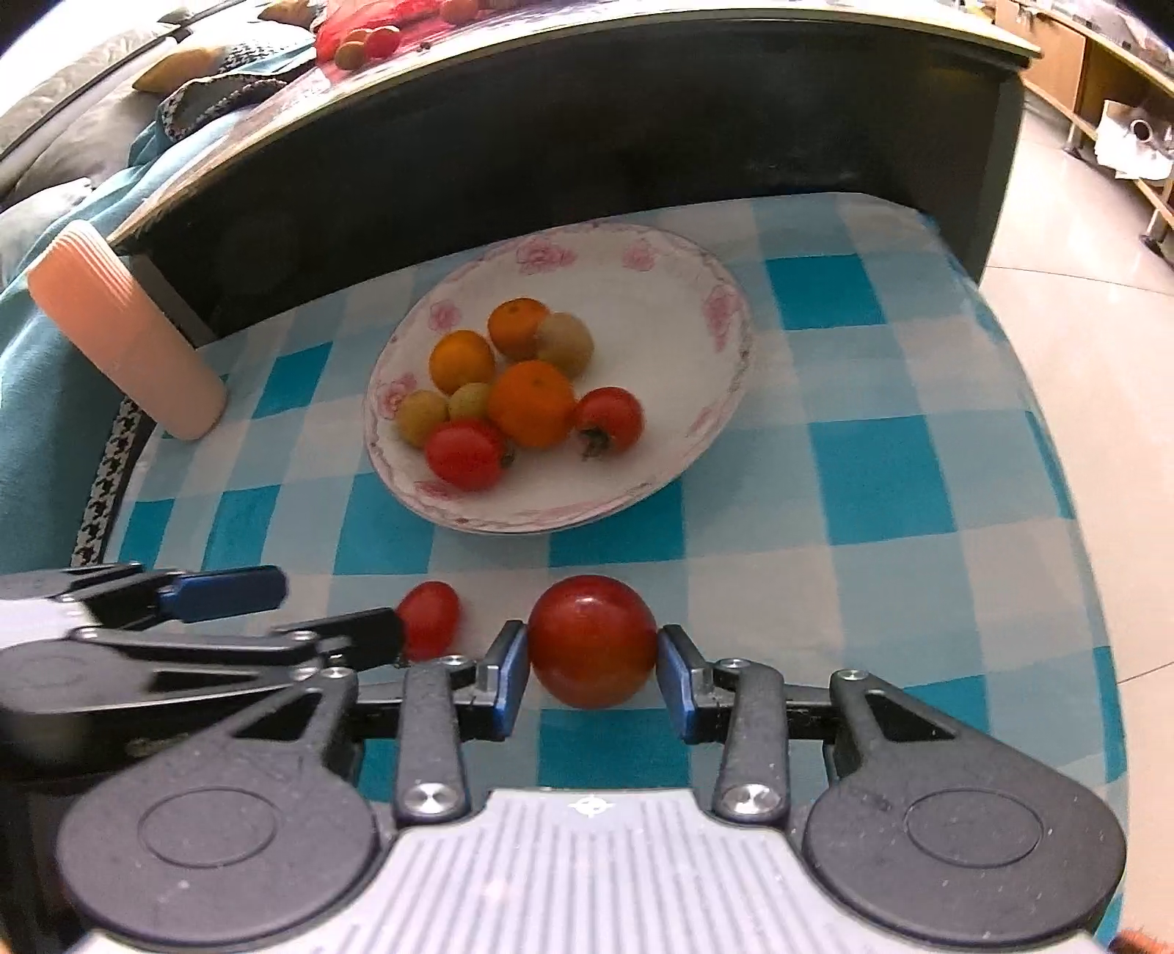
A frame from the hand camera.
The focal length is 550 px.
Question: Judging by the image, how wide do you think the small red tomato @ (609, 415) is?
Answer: 2.8 cm

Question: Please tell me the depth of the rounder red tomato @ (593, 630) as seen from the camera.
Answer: 13.7 cm

